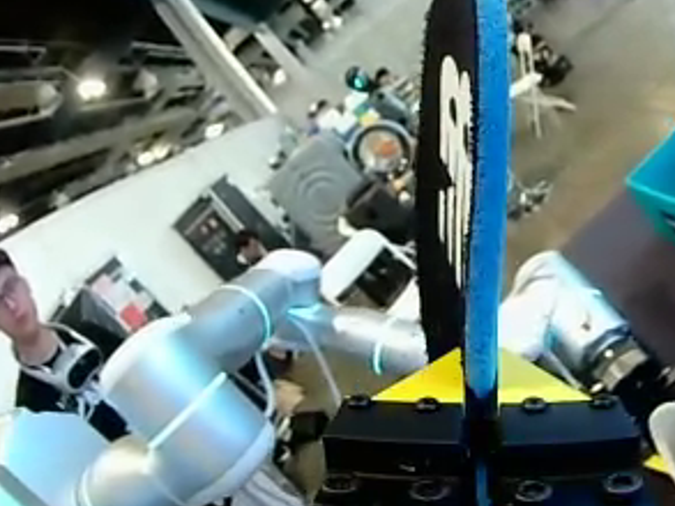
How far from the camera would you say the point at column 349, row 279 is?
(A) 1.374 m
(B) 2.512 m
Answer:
B
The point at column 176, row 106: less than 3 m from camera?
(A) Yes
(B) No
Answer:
B
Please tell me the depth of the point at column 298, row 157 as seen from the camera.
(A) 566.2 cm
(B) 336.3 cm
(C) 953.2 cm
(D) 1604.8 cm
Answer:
B
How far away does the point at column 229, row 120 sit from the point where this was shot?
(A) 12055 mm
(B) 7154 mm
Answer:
B
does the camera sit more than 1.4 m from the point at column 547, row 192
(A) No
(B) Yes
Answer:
B
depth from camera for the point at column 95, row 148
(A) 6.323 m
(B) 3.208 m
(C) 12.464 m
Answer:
A
